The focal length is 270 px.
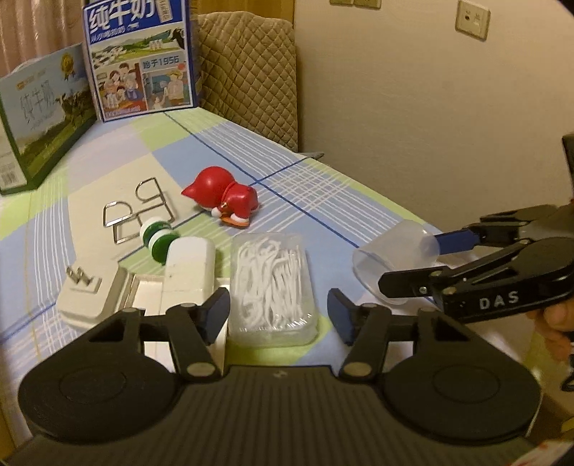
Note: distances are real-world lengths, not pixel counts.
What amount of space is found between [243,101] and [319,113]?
0.984 ft

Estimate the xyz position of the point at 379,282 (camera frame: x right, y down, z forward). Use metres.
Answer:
(0.068, 0.039, 0.174)

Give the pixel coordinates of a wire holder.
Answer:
(140, 212)

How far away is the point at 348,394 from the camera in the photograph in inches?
2.00

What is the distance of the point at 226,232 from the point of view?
0.836 ft

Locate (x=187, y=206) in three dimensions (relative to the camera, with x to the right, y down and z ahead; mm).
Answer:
(-101, -22, 281)

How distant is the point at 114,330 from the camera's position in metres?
0.076

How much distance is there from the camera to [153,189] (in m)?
0.301

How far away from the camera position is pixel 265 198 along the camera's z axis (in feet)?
0.958

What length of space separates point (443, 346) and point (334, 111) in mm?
873

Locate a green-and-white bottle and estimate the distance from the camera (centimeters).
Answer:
[157, 240], 21.1 centimeters

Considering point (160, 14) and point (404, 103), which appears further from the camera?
point (404, 103)

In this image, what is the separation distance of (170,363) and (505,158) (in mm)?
776

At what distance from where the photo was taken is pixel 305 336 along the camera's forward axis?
17.3cm

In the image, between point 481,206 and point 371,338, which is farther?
point 481,206

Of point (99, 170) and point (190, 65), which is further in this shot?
point (190, 65)

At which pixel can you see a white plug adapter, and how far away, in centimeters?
(89, 292), 16.5 centimeters

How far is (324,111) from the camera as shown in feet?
2.772

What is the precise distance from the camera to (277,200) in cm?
29.1

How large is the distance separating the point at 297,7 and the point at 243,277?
909 mm

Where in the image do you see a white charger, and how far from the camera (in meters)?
(189, 265), 0.195 meters
